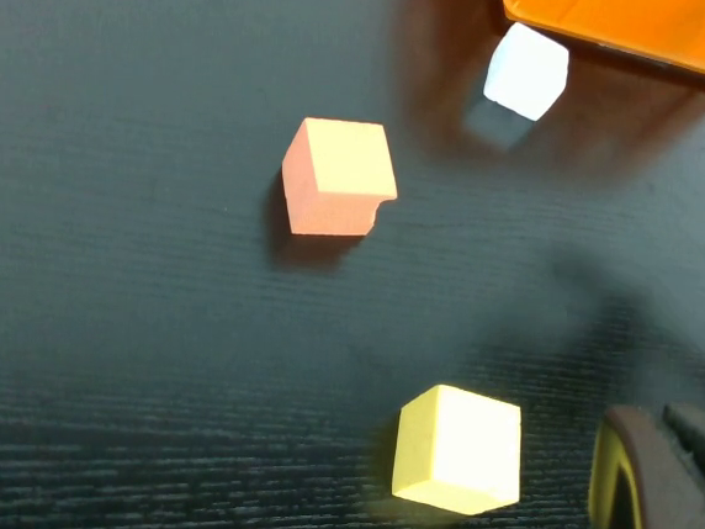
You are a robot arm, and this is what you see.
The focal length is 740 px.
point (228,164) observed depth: 33.3 centimeters
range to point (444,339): 33.4 centimeters
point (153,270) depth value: 29.8 centimeters
